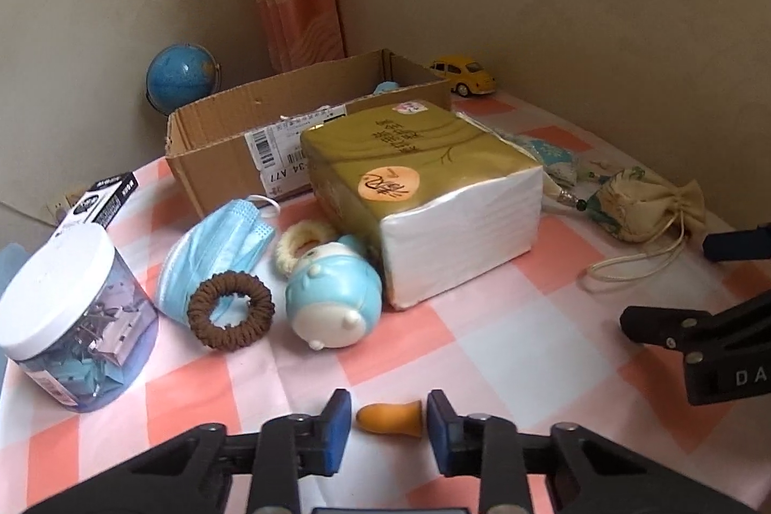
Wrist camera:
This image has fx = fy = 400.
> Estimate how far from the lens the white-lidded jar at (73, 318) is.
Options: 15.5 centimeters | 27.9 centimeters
15.5 centimeters
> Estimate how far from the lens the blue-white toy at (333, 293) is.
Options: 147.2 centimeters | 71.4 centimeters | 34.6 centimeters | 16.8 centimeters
16.8 centimeters
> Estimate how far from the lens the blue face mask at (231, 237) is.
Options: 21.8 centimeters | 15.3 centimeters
21.8 centimeters
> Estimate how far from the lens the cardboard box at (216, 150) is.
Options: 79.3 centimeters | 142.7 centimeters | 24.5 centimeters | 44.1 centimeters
24.5 centimeters
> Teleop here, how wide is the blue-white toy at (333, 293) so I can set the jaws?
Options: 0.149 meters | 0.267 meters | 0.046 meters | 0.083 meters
0.046 meters
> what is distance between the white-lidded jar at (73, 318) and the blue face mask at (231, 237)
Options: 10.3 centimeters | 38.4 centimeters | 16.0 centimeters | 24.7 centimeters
10.3 centimeters
